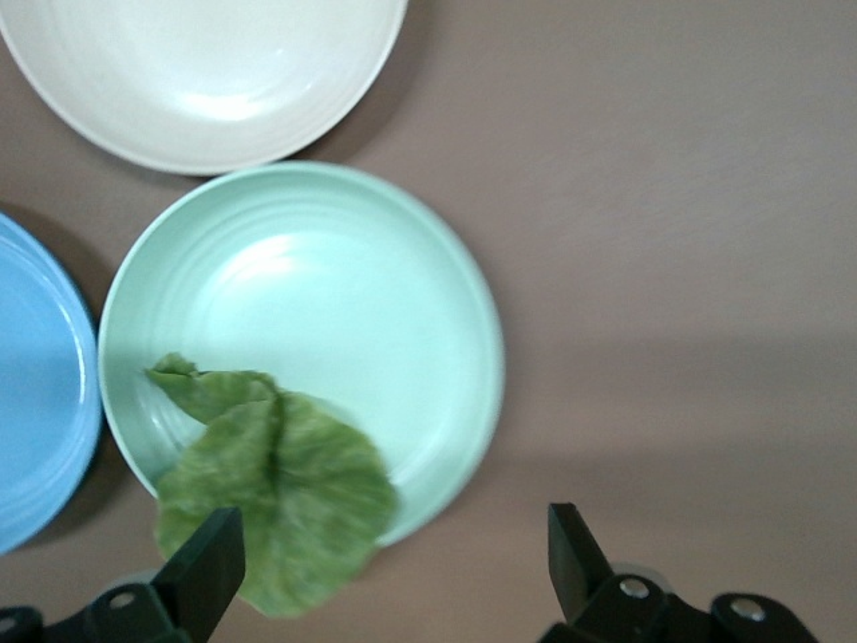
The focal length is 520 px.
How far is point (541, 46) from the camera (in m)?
0.27
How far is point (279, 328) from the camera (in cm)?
27.5
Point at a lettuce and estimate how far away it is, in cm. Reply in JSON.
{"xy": [276, 489], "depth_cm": 27.3}
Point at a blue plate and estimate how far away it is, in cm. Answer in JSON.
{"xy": [35, 402], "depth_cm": 27.9}
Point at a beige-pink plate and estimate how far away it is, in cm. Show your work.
Location: (201, 67)
Opposite edges: (34, 88), (367, 88)
Span in pixels = 367 - 34 = 333 px
True span ~ 15.7 cm
Distance = focal length * true span / span in pixels = 520 * 15.7 / 333 = 24.5 cm
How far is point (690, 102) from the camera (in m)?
0.27
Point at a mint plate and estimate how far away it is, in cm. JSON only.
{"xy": [376, 308], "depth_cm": 27.1}
